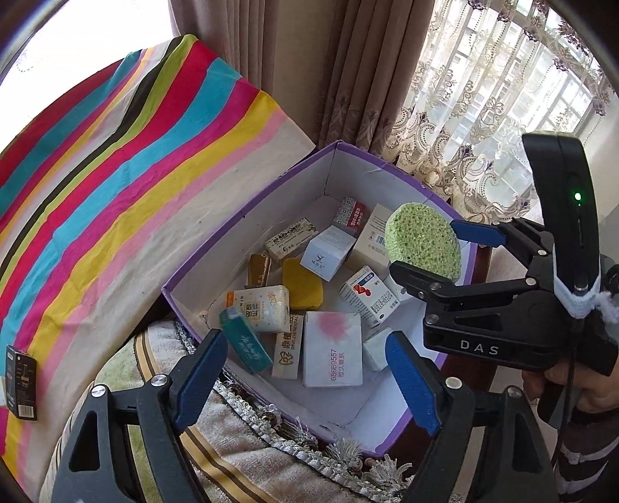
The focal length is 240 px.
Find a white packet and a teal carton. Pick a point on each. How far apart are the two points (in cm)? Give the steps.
White packet: at (263, 310), depth ≈ 25.9 cm
Teal carton: at (246, 341), depth ≈ 23.9 cm
Difference across the image ≈ 3.5 cm
Depth difference = 25.9 − 23.9 = 2.0 cm
Total distance = √(difference across the image² + depth difference²) = √(3.5² + 2.0²) = 4.0 cm
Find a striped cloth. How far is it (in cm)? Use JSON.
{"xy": [116, 174], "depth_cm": 25.4}
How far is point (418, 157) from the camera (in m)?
0.903
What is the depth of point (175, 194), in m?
0.243
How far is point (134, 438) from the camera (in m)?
0.083
